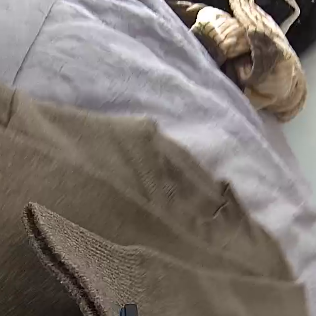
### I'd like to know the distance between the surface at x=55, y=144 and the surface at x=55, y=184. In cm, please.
3.1cm

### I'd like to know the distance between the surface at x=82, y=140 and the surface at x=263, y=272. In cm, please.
23.5cm

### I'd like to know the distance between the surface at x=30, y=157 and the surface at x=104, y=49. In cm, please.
18.3cm

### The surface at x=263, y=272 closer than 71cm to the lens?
Yes

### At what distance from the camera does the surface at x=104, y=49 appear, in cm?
29.4cm

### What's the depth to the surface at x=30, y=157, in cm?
14.9cm

